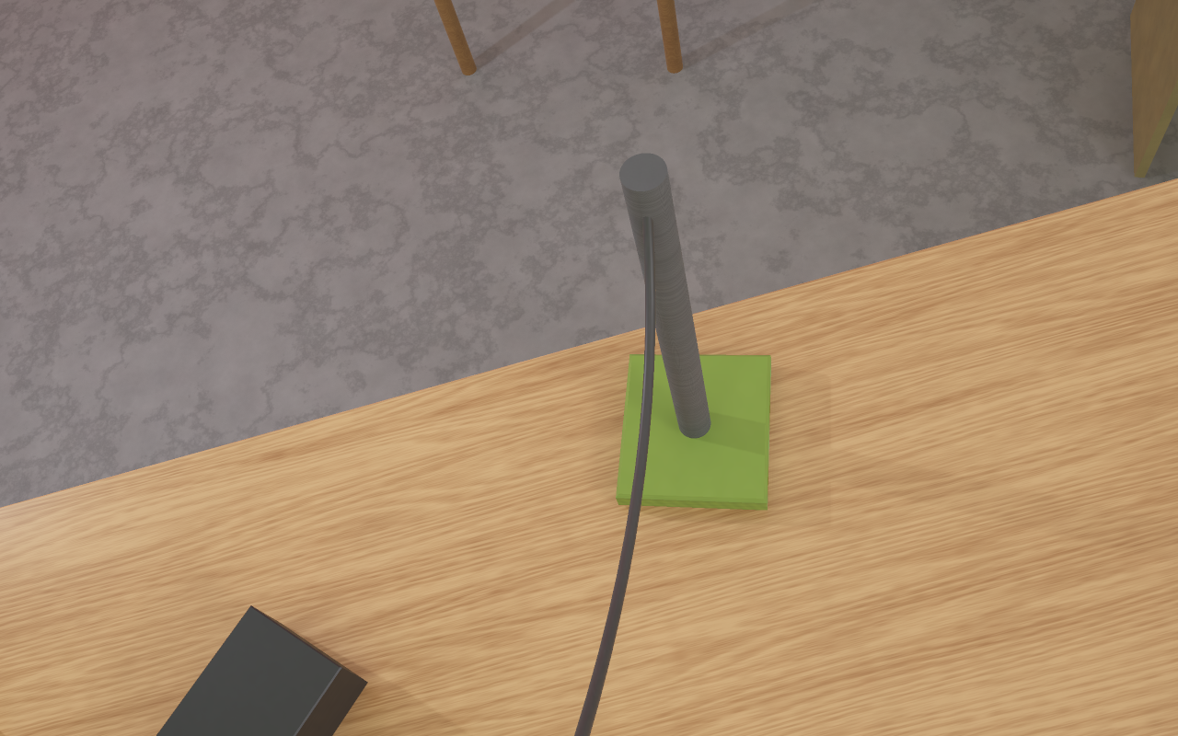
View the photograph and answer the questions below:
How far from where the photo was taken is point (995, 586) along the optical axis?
21.46 inches

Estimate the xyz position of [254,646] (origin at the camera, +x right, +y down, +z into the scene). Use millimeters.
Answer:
(-181, 151, 560)

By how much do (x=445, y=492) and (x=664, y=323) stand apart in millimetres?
210

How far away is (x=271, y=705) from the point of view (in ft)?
1.780

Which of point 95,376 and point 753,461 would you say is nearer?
point 753,461

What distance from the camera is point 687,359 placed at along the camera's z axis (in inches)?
20.38

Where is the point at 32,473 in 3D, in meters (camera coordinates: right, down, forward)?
(-0.882, 0.167, 1.638)

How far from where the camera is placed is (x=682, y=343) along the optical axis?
1.651 ft

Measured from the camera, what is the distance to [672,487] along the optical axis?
0.587 m

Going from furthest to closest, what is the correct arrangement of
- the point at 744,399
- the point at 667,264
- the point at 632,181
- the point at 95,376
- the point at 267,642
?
the point at 95,376 > the point at 744,399 > the point at 267,642 > the point at 667,264 > the point at 632,181

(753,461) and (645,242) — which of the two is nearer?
(645,242)

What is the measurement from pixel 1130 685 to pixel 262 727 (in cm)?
44.0

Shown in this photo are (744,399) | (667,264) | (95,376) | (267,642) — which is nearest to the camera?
(667,264)

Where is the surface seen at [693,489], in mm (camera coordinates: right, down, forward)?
(59, 69, 584)

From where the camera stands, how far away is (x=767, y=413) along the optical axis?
1.966 ft

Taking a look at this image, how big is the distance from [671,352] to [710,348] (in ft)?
0.446

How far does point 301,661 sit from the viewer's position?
0.551 m

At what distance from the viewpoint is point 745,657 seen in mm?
550

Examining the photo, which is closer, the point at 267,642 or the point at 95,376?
the point at 267,642

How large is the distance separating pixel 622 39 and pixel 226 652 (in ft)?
4.988

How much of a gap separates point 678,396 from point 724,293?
40.83 inches

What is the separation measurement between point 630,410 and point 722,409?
0.054 metres

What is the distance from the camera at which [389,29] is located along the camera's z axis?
198.0 cm
